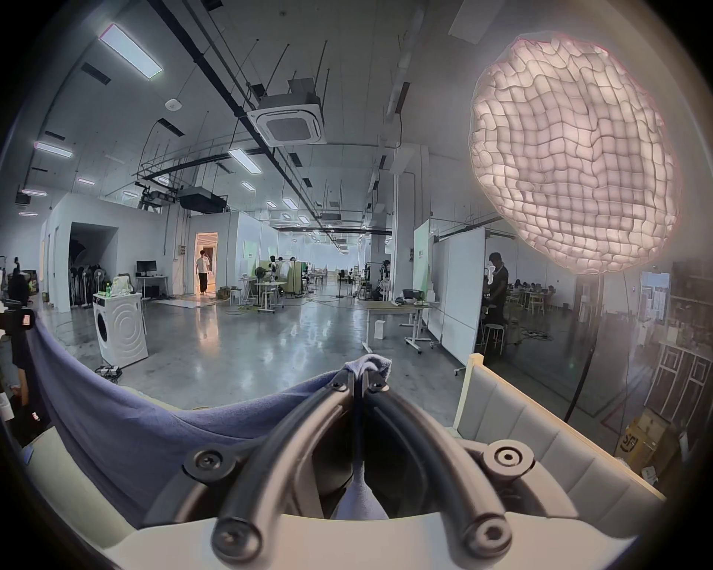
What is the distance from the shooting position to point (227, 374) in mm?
2016

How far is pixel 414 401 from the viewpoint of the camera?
1793mm

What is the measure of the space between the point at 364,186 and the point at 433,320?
17.328 ft

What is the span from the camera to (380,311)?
117.06 inches

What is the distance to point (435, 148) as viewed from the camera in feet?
16.612

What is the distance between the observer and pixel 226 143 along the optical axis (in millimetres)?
3531

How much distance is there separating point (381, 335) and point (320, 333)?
3.699 feet

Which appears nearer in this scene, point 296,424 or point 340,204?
point 296,424

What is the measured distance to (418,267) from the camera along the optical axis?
4.077 metres

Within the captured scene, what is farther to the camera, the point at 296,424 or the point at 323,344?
the point at 323,344

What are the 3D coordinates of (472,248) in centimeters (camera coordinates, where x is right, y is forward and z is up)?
(148.1, 241.8, 47.4)

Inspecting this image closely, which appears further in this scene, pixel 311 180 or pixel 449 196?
pixel 311 180

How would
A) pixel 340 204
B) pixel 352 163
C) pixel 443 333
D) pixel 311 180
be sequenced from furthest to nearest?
1. pixel 340 204
2. pixel 311 180
3. pixel 352 163
4. pixel 443 333

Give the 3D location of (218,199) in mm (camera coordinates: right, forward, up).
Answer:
(-4564, 5688, 2830)

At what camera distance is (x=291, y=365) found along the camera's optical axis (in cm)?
251.5

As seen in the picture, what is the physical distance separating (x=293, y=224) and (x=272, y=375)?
5.803m

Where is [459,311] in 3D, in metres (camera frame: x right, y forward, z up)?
(1.454, 2.760, -0.377)

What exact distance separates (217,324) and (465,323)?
14.716 ft

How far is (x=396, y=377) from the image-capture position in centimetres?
228.7

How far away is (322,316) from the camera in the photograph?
504.9cm

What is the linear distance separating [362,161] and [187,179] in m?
5.799

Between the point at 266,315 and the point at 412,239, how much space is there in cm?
435.5

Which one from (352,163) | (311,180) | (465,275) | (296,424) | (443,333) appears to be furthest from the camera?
(311,180)
